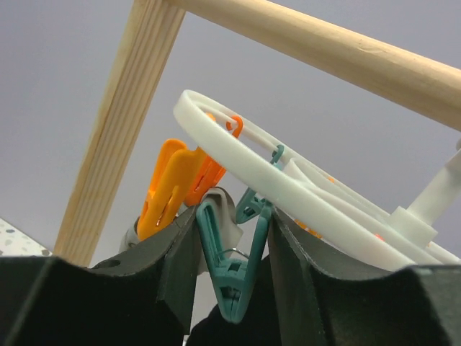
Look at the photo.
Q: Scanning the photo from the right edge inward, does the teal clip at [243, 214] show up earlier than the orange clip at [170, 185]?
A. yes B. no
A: A.
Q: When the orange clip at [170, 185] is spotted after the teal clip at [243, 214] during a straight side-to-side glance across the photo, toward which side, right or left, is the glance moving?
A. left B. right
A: A.
